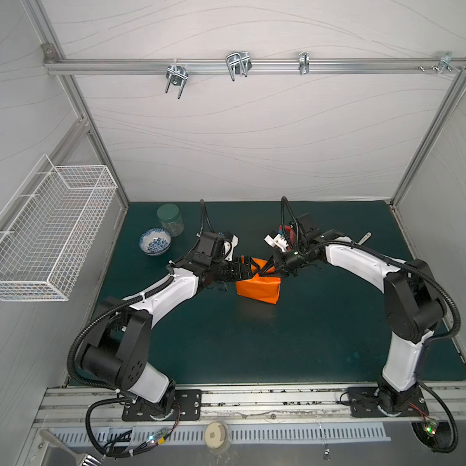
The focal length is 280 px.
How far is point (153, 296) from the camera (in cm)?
52.2
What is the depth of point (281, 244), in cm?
85.0
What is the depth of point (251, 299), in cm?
94.2
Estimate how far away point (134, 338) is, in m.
0.445
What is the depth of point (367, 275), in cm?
58.6
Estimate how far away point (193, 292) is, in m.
0.631
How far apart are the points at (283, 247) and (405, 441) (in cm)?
57.1
